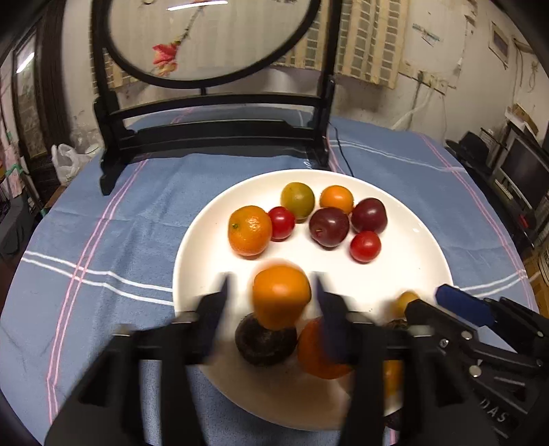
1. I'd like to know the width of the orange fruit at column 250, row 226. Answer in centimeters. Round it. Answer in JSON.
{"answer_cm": 4}
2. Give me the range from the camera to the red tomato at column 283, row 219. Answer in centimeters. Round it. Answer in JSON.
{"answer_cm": 19}
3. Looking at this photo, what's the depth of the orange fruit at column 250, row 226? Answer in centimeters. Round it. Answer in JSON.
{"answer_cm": 17}
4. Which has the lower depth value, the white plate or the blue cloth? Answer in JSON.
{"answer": "white plate"}
